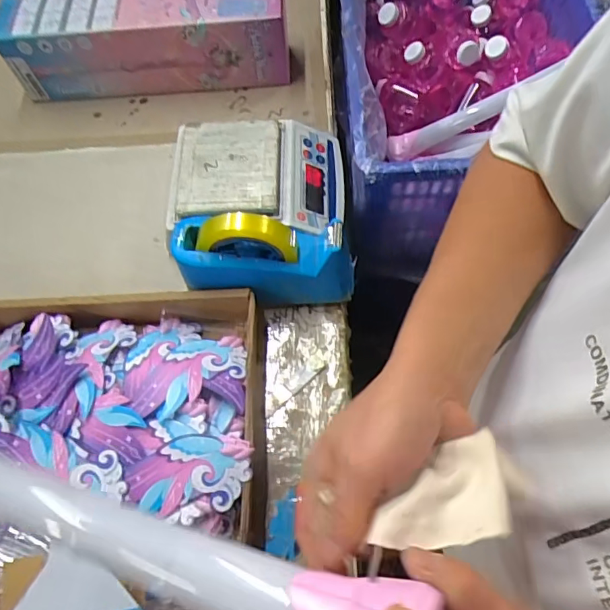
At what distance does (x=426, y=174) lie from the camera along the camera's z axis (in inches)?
22.79

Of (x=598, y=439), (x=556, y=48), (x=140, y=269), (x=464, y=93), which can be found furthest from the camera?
(x=464, y=93)

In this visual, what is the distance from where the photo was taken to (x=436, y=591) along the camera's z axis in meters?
0.195

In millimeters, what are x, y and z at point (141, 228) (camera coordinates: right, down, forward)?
(-226, -105, 674)

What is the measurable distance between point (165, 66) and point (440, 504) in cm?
73.8

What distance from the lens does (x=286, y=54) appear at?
0.747 metres

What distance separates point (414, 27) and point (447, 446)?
817mm

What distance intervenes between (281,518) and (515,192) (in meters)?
0.384

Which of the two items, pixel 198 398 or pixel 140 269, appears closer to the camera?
pixel 198 398

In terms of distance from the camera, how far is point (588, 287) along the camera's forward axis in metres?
0.252

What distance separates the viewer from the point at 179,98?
78.4cm

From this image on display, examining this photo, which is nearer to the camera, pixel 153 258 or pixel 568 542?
pixel 568 542

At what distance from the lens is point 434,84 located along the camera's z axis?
0.856 m

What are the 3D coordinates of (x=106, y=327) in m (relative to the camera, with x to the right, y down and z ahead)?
(-0.237, 0.027, 0.578)

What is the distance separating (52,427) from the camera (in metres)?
0.502

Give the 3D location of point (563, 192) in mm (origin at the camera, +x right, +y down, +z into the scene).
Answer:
(156, -68, 293)

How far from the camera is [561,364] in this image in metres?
0.261

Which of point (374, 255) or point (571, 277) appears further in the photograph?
point (374, 255)

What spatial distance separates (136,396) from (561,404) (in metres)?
0.406

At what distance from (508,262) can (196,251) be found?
34.1 cm

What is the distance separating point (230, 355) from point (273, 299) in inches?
3.46

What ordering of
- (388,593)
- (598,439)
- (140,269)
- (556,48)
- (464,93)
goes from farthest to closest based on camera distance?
(464,93), (556,48), (140,269), (598,439), (388,593)

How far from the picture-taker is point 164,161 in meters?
0.724
